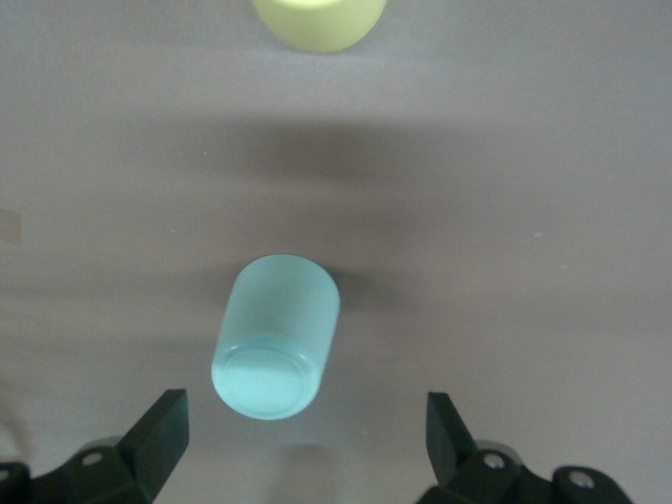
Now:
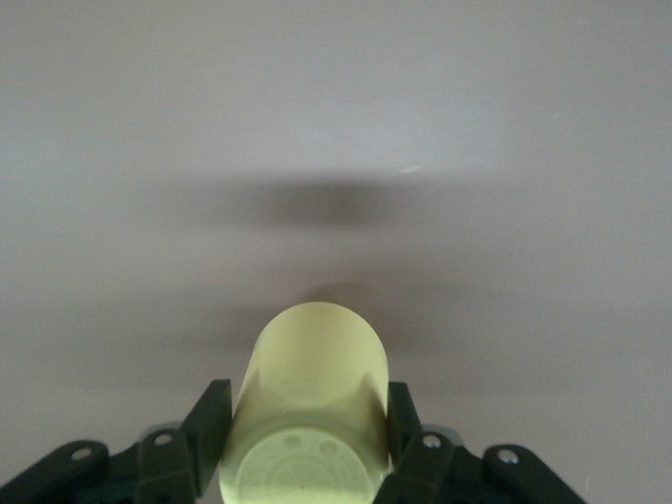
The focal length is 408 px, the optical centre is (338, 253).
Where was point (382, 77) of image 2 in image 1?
out of view
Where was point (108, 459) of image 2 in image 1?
on the gripper
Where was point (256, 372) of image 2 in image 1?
moved
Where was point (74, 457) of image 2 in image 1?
on the gripper
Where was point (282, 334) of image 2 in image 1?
moved
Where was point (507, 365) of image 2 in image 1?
[460, 72]
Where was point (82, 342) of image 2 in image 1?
out of view
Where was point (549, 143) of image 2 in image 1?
out of view
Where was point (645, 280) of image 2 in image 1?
out of view
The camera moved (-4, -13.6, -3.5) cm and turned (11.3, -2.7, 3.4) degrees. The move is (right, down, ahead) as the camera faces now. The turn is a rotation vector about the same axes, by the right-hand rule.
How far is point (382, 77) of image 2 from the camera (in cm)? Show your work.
In image 1: out of view, so can't triangulate
Depth ≈ 24.3 cm
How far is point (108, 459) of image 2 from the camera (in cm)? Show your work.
In image 1: it moves with the camera, so can't triangulate
Depth ≈ 11.0 cm
